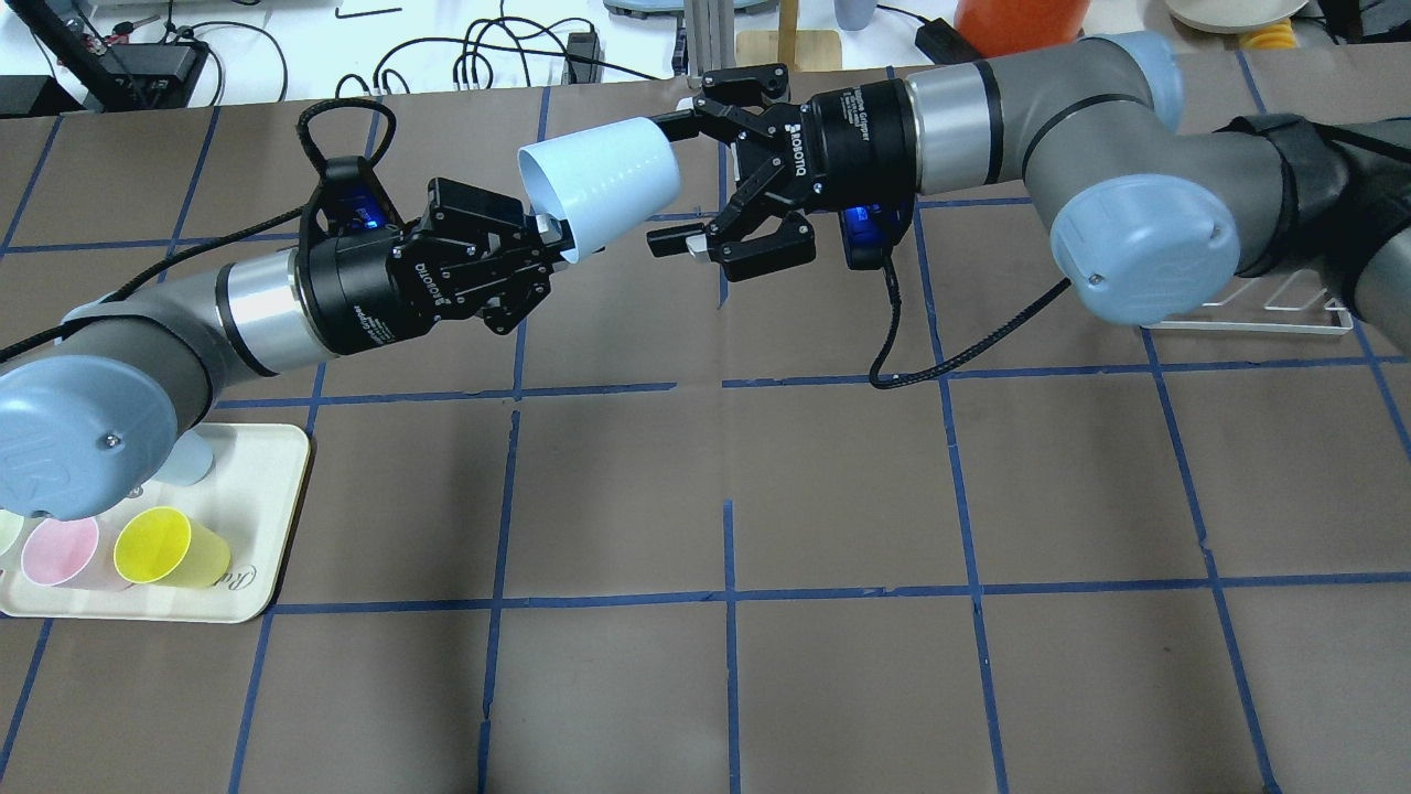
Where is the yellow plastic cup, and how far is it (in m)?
(163, 546), 0.807 m
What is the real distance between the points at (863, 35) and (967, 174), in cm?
85.1
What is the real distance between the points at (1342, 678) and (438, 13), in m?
1.493
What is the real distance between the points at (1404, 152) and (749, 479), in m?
0.585
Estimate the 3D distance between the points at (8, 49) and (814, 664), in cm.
163.2
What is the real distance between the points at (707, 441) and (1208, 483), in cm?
52.9
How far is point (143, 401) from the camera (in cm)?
39.2
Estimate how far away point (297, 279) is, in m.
0.471
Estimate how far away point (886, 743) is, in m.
0.719
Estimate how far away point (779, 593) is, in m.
0.779
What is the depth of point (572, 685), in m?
0.759
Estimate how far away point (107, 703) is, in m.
0.776
